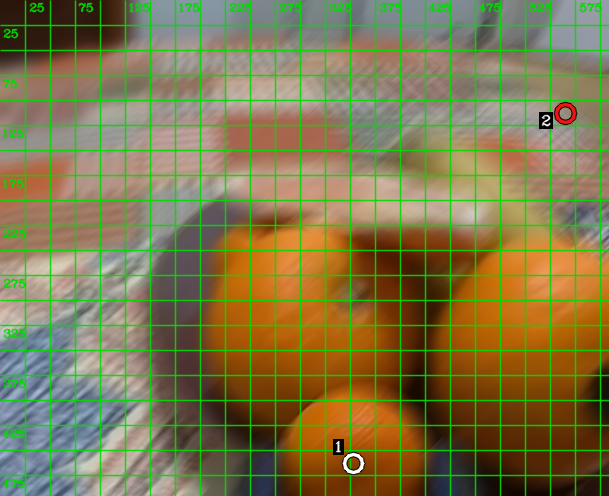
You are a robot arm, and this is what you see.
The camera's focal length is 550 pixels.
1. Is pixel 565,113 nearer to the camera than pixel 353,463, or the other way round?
Pixel 353,463
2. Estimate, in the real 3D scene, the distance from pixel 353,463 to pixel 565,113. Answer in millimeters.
1108 millimeters
